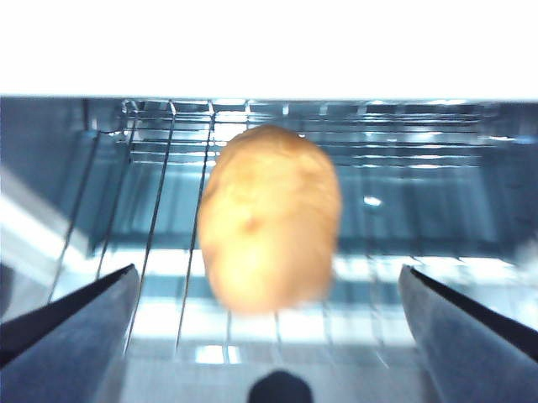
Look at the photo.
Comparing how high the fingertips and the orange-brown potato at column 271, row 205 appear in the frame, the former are lower.
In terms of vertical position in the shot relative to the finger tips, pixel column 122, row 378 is further down.
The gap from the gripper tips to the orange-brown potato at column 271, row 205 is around 1.2 in.
